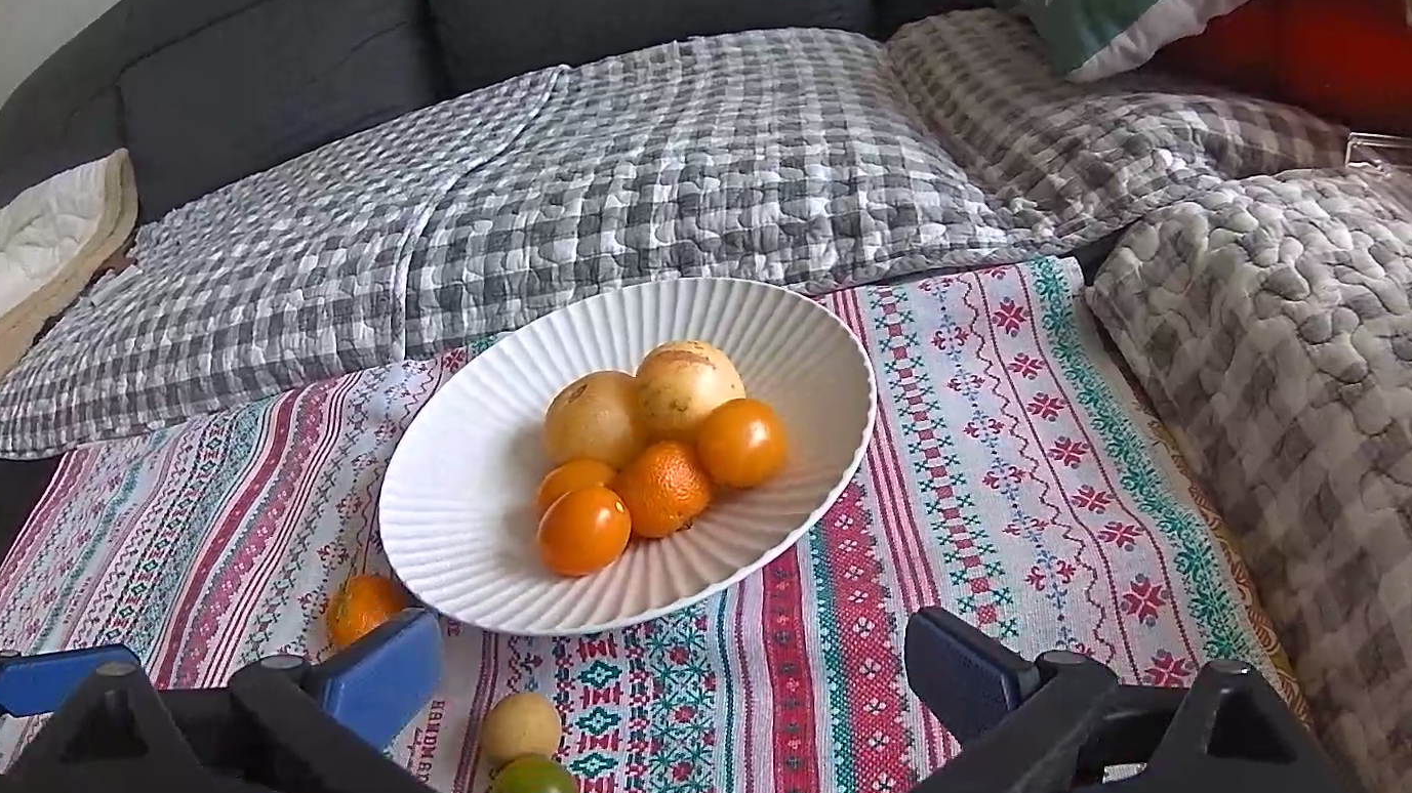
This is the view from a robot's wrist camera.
Between the cloth at <1314, 346> and the white ribbed plate, the lens is nearest to the cloth.
The true width of the small orange fruit at <664, 489> is 1.2 inches.
The range from the camera to the small orange fruit at <664, 489> is 10.9 inches.
